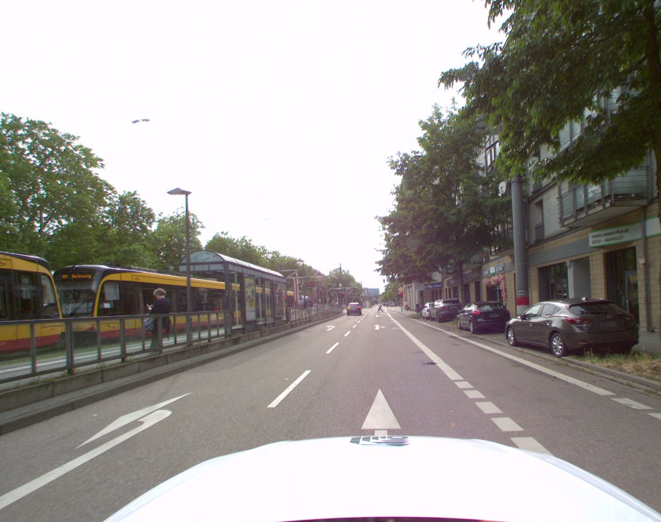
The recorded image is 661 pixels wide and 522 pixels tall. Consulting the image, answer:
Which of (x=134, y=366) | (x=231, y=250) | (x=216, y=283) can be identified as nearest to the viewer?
(x=134, y=366)

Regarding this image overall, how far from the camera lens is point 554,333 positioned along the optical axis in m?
8.18

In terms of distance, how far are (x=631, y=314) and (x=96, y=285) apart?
18.4 metres

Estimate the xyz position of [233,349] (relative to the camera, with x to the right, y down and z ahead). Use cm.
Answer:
(-301, 281, 1156)

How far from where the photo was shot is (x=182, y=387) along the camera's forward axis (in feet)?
21.9

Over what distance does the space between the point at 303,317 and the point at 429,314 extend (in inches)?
430

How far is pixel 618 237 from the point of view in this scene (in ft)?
38.7

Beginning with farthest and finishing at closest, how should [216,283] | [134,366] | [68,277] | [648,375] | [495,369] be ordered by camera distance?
[216,283], [68,277], [134,366], [495,369], [648,375]

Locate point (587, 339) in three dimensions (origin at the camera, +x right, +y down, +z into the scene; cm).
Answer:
(594, 177, 735)

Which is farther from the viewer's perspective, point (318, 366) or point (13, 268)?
point (13, 268)

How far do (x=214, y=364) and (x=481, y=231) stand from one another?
1679cm

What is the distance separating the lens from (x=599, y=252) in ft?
43.5

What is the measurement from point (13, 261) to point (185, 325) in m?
6.23

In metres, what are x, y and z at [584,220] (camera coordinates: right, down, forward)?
(9.90, -1.57, 12.89)

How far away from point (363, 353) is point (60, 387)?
23.1 feet

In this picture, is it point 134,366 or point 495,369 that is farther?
point 134,366

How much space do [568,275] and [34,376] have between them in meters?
18.6

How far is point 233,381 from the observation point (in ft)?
23.0

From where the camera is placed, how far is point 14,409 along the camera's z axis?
5.16 meters

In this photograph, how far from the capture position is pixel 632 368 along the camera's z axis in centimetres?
577

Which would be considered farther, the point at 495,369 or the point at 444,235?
the point at 444,235

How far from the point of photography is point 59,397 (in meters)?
5.75

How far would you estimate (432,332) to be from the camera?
55.3 feet
